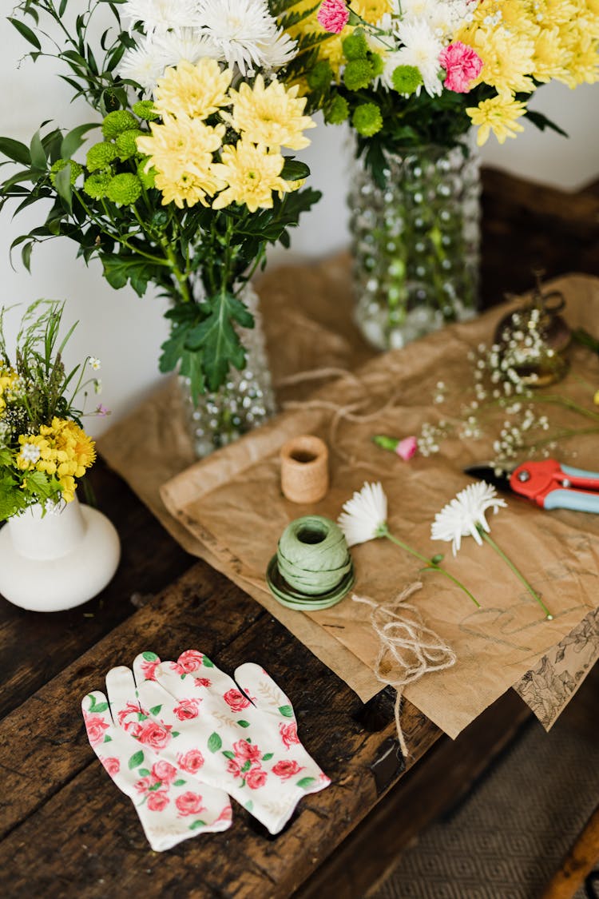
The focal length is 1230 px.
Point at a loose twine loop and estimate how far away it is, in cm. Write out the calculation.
Pixel: (404, 646)
Edge pixels: (397, 596), (406, 754)
Size in the image = sqrt((406 - 397)^2 + (754 - 596)^2) = 158 px
True size ≈ 14.2 cm
Distance from the camera = focal length * true size / size in the image = 1230 * 14.2 / 158 = 110.5 cm
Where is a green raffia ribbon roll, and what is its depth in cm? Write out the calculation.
Pixel: (313, 554)
Edge pixels: (307, 515), (318, 594)
Size in the image = sqrt((318 - 307)^2 + (594 - 515)^2) = 80 px
True size ≈ 7.3 cm
Distance from the camera = focal length * true size / size in the image = 1230 * 7.3 / 80 = 112.2 cm
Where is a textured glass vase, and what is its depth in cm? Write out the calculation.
Pixel: (415, 244)
Edge pixels: (397, 347), (433, 145)
Size in the image = sqrt((433 - 397)^2 + (347 - 145)^2) = 205 px
True size ≈ 23.3 cm
Distance from the camera = focal length * true size / size in the image = 1230 * 23.3 / 205 = 139.8 cm
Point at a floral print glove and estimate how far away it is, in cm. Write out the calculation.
Pixel: (230, 732)
Edge pixels: (142, 654), (303, 795)
Size in the image = sqrt((303 - 142)^2 + (795 - 654)^2) = 214 px
True size ≈ 18.6 cm
Distance from the camera = focal length * true size / size in the image = 1230 * 18.6 / 214 = 106.9 cm
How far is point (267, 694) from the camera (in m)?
1.096
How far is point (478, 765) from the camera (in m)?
1.540
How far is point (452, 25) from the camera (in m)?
1.103
